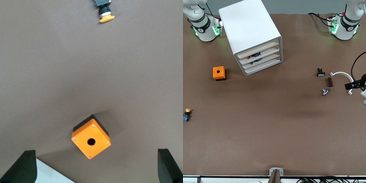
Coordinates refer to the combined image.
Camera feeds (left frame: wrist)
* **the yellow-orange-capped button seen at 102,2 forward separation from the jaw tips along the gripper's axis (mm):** 353
